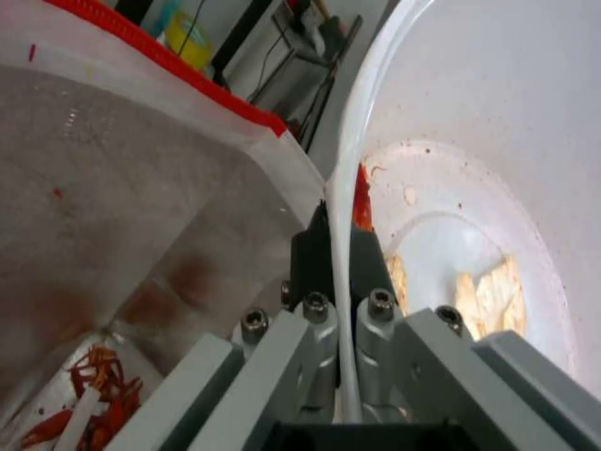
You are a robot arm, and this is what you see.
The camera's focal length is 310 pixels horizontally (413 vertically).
nearer the camera, the point at [380, 155] or the point at [111, 245] ... the point at [380, 155]
lens-to-point at [301, 76] distance ... 198.5 centimetres
the point at [392, 204] camera depth ... 18.5 centimetres
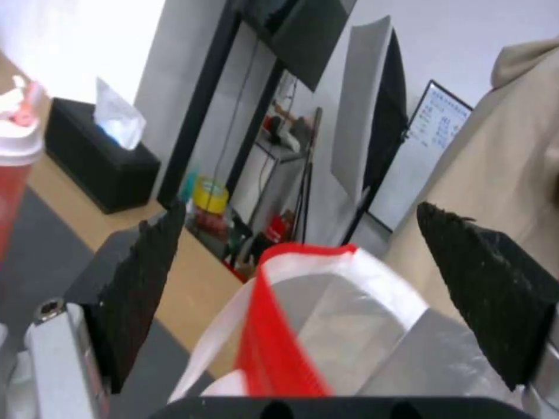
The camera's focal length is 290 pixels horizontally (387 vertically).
nearer the camera, the point at [199, 360] or the point at [313, 32] ... the point at [199, 360]
lens-to-point at [549, 256] distance ... 60.8 centimetres
the point at [522, 320] camera depth ... 7.7 centimetres
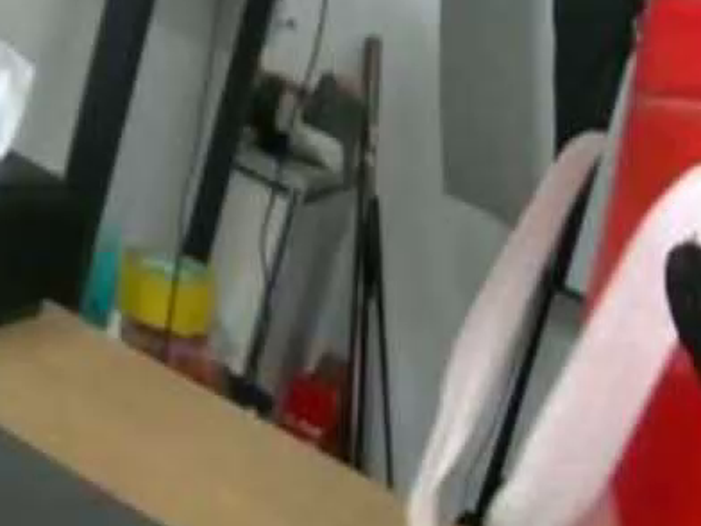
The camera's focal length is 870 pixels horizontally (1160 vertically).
nearer the camera, the point at [469, 79] or the point at [405, 42] ... the point at [469, 79]
lens-to-point at [421, 63] distance ... 273.3 centimetres
the point at [587, 40] camera depth ... 167.1 centimetres
